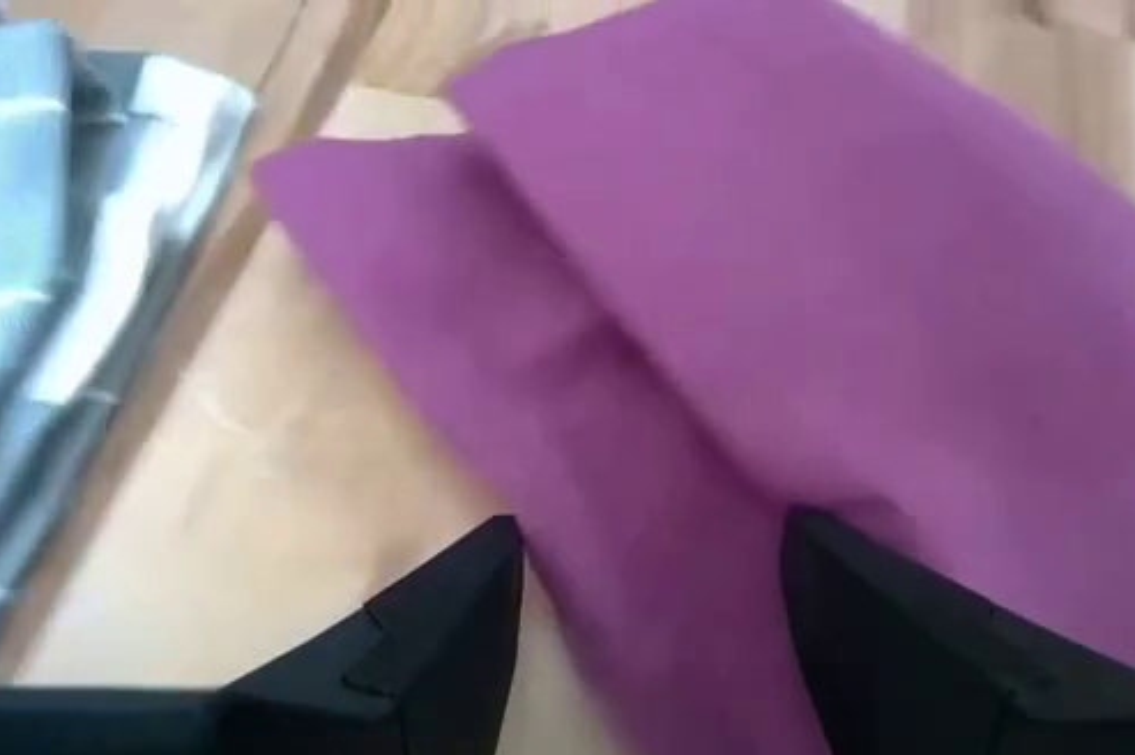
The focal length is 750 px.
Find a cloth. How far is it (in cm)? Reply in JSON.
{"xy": [965, 364], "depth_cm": 11.9}
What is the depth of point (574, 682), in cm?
11.5
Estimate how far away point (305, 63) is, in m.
0.18
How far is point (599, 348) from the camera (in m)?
0.13
